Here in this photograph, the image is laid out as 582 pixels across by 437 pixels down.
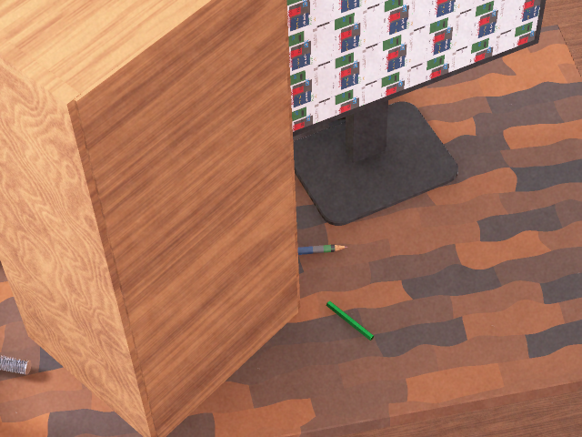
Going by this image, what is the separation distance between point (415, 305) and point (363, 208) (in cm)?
17.3

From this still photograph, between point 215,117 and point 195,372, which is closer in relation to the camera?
point 215,117

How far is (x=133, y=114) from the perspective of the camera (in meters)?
1.189

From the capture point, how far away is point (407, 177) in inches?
73.43

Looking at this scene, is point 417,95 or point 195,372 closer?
point 195,372

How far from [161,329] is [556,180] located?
69.5 centimetres

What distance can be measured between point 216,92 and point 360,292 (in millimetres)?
557

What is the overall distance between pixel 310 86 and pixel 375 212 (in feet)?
0.783

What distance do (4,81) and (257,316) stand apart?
0.573 meters

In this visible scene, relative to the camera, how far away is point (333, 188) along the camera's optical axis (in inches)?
73.11

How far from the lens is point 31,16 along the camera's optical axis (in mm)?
1179

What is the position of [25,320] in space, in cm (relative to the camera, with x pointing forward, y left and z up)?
(168.6, 35.0, -13.4)

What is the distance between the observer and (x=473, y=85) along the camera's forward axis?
1984mm

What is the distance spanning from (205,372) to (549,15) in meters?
1.854

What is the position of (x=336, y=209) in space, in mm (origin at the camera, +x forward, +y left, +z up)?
(1833, -66, 12)

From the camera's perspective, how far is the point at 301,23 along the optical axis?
159.5cm

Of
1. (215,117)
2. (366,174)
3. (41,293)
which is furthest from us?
(366,174)

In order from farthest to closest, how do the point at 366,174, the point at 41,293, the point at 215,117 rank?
the point at 366,174 > the point at 41,293 > the point at 215,117

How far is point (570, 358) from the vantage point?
66.38 inches

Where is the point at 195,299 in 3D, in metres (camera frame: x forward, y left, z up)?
(1.490, 0.111, -0.094)

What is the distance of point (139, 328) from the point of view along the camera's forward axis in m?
1.424

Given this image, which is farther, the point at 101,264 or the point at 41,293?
the point at 41,293

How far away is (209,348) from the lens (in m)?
1.590
